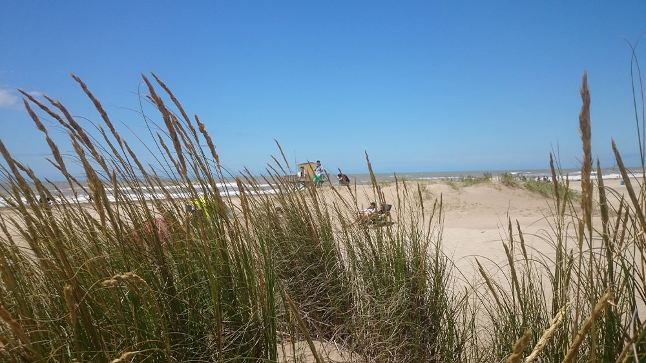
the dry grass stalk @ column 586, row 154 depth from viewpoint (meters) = 0.660
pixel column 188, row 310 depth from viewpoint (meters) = 0.839
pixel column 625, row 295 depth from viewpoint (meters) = 0.760
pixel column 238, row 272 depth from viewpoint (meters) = 0.879
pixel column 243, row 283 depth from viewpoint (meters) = 0.878
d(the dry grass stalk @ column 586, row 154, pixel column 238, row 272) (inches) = 25.0
